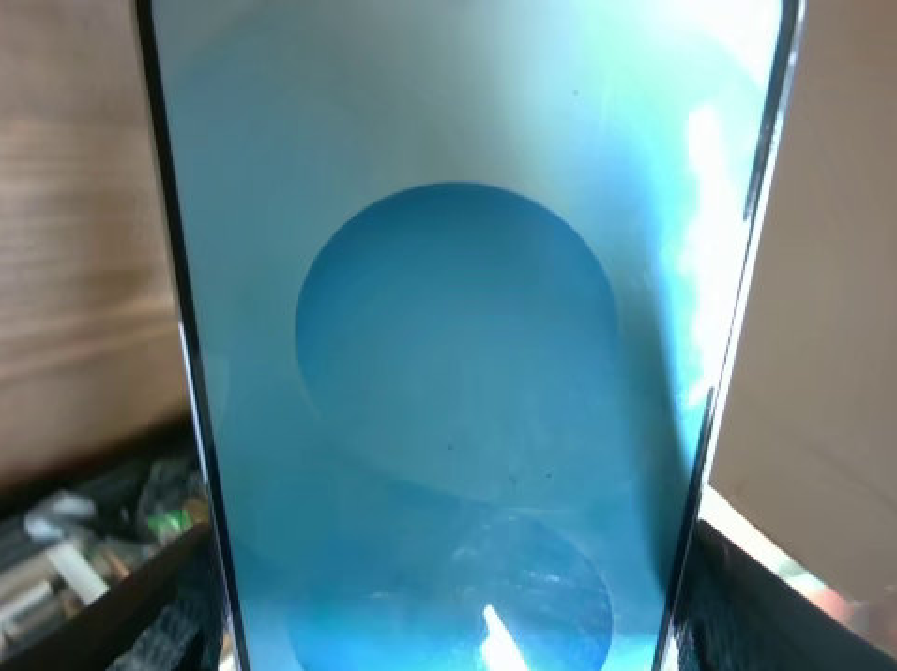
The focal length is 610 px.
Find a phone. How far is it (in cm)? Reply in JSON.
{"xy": [468, 169], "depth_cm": 7.2}
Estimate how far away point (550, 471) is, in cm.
8.5
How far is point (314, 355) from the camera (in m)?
0.079
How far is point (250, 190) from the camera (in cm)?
7.2
